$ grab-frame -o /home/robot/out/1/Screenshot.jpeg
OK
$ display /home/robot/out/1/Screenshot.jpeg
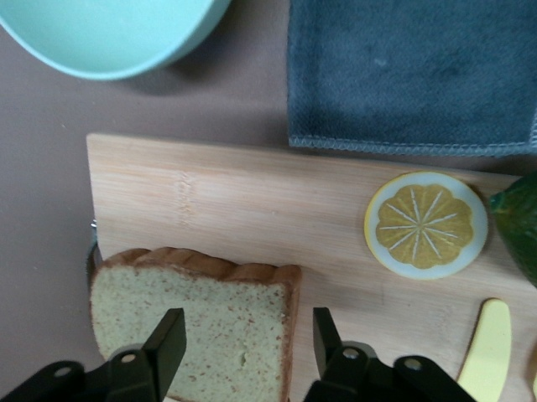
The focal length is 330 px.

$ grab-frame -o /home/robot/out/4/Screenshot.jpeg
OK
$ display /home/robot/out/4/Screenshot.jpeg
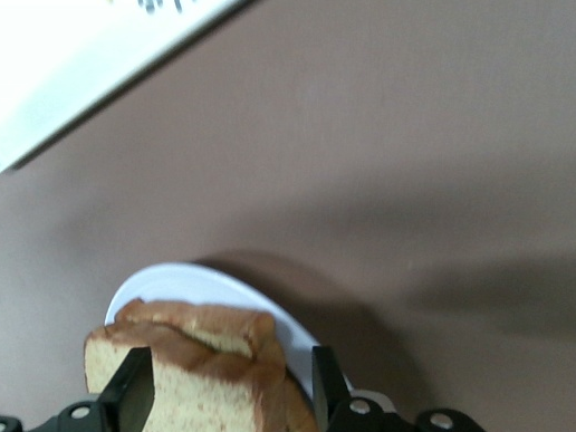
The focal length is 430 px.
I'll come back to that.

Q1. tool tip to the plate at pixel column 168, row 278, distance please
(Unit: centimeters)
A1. 10.2 centimetres

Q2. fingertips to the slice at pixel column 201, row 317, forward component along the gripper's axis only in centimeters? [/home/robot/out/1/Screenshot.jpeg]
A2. 3.8 centimetres

